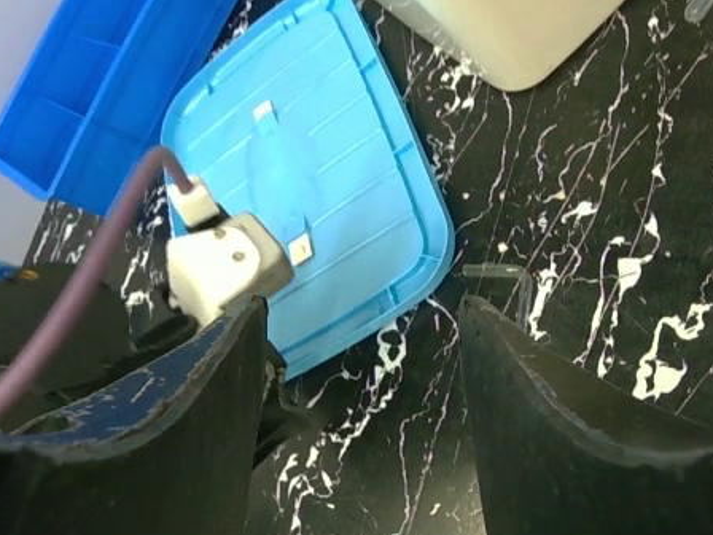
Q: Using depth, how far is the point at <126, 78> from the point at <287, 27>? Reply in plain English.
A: Roughly 16.6 cm in a straight line.
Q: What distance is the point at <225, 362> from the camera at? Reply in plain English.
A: About 10.6 cm.
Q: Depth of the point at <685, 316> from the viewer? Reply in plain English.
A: 32.8 cm.
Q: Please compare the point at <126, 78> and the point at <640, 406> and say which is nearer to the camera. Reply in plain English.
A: Looks like the point at <640, 406>.
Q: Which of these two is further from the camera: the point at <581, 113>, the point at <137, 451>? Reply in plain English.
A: The point at <581, 113> sits farther back.
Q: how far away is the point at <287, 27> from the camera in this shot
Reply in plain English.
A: The depth is 58.3 cm.
